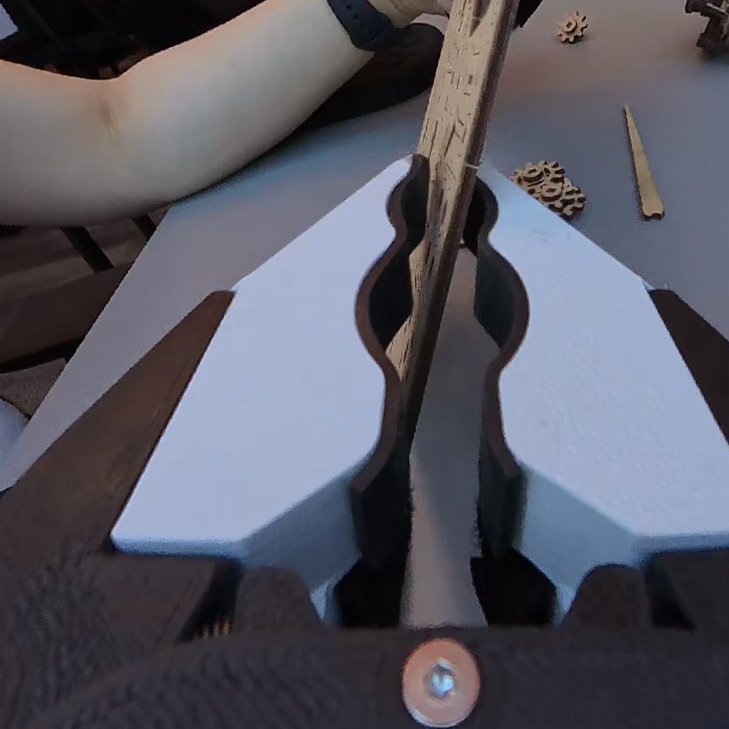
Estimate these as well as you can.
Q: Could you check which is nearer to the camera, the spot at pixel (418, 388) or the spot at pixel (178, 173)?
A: the spot at pixel (418, 388)
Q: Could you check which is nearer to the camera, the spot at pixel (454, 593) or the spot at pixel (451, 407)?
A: the spot at pixel (454, 593)
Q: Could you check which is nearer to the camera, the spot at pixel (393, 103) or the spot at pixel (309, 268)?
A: the spot at pixel (309, 268)
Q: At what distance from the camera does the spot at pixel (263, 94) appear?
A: 41.5 cm
